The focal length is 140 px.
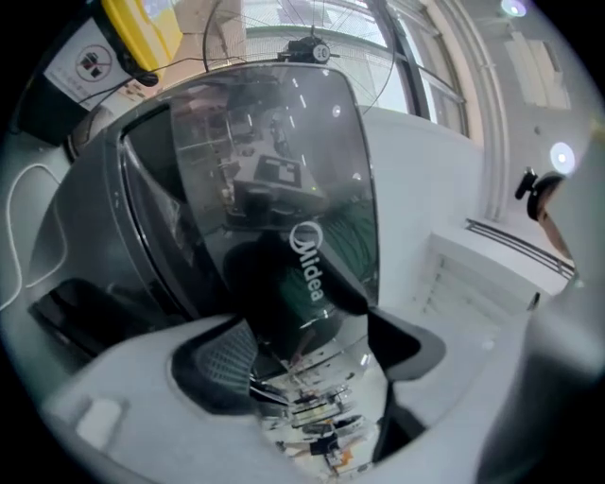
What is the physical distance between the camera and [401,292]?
1.620m

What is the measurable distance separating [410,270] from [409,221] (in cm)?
71.1

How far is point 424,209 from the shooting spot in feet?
3.779

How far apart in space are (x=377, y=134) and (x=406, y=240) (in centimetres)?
98.4

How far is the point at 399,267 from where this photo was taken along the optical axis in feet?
4.500

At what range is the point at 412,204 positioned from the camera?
42.43 inches

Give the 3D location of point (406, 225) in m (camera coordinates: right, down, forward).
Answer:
(0.924, -0.136, 1.154)

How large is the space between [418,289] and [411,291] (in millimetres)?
195

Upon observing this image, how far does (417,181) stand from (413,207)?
229mm

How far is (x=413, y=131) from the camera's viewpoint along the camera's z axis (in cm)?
80.5

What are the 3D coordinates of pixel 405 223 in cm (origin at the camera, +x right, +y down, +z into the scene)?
(88.7, -15.0, 113.3)

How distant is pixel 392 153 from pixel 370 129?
0.833 ft

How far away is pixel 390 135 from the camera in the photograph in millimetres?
781

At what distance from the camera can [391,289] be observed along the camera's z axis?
4.931 feet

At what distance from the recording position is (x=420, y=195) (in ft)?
3.481

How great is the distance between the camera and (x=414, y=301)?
192.2cm

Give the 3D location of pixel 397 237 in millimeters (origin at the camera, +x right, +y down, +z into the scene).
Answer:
(829, -22, 1174)
